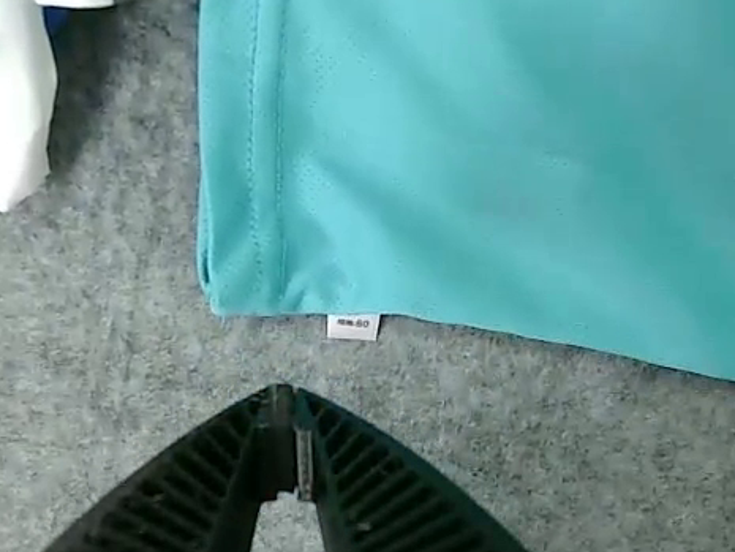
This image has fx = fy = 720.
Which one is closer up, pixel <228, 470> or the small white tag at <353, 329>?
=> Pixel <228, 470>.
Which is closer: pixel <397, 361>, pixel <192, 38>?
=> Pixel <192, 38>.
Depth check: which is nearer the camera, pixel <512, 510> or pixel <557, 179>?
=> Pixel <557, 179>.
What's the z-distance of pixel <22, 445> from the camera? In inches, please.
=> Approx. 8.2 in.
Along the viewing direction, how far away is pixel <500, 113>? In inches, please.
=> Approx. 7.2 in.
